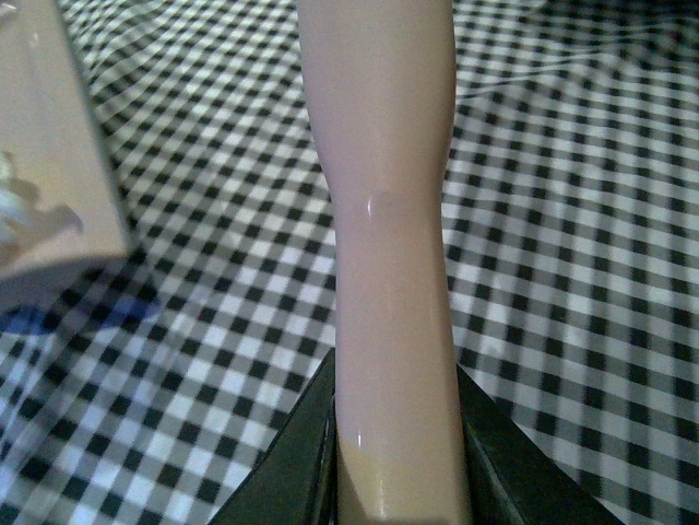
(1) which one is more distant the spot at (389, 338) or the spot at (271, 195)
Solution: the spot at (271, 195)
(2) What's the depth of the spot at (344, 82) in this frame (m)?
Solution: about 0.096 meters
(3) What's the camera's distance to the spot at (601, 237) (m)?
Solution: about 0.274 meters
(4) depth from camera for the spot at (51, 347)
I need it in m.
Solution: about 0.241 meters
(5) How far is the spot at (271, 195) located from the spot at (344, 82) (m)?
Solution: about 0.213 meters
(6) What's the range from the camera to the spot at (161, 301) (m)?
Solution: about 0.258 meters
